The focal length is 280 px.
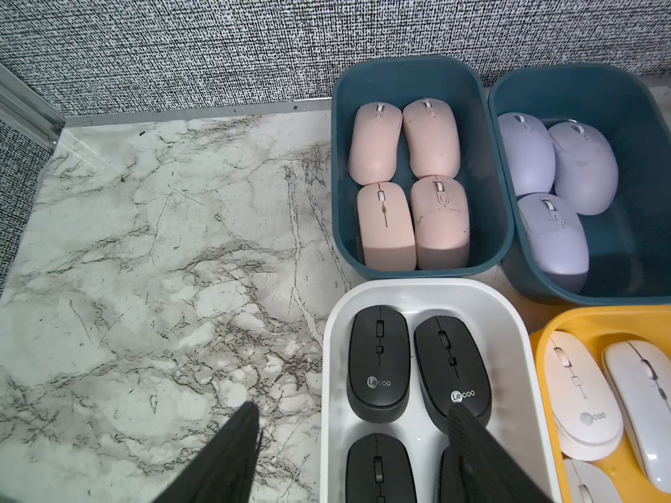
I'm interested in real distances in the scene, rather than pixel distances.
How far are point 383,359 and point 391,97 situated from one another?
0.28 metres

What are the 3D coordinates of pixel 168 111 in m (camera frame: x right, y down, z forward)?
(-0.232, -0.183, 0.405)

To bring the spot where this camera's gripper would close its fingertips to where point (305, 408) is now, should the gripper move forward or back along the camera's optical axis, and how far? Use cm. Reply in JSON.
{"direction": "forward", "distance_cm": 17.1}

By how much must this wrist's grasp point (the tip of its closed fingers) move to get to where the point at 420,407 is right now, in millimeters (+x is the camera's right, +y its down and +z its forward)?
(74, 82, 159)

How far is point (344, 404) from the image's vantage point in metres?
0.26

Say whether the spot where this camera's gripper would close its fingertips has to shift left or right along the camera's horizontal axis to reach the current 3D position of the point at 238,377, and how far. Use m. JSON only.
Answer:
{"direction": "left", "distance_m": 0.099}

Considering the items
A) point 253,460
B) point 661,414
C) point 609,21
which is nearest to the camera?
point 253,460

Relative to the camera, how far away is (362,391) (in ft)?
0.76

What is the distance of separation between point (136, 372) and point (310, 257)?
20.7 centimetres

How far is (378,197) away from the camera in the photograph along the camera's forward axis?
11.76 inches

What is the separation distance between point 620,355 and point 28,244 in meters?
0.63

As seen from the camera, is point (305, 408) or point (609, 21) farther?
point (609, 21)

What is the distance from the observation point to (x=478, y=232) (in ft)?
0.94

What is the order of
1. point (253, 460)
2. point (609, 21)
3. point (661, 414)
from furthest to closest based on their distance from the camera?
point (609, 21), point (661, 414), point (253, 460)

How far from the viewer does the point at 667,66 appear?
36.7 centimetres

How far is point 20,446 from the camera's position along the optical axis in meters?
0.28

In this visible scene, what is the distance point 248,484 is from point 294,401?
193mm

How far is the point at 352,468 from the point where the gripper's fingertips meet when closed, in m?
0.17

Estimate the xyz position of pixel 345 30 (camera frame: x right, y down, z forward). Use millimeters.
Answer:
(13, -253, 348)

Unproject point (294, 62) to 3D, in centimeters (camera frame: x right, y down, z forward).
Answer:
(-5.4, -23.6, 38.3)

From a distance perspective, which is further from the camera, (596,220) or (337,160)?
(596,220)

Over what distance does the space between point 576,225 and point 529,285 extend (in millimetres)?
80

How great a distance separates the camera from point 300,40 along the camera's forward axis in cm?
35.8

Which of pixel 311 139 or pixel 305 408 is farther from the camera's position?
pixel 311 139

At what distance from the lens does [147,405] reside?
28.0 centimetres

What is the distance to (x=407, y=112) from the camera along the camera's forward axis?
13.04 inches

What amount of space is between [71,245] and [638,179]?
64.5 centimetres
